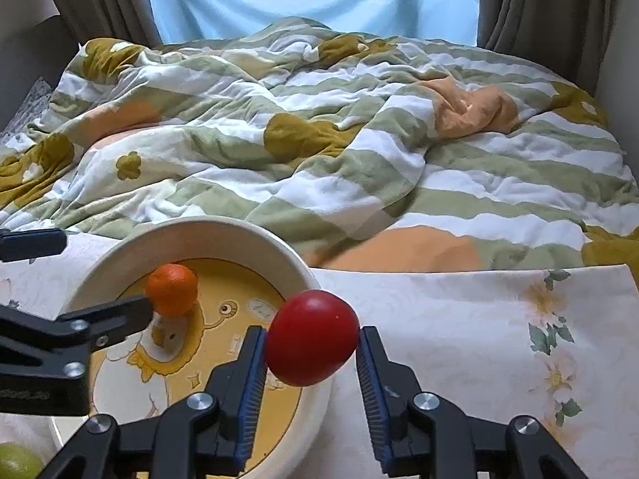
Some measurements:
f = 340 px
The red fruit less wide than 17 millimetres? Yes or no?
no

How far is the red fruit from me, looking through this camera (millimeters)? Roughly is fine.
about 103 millimetres

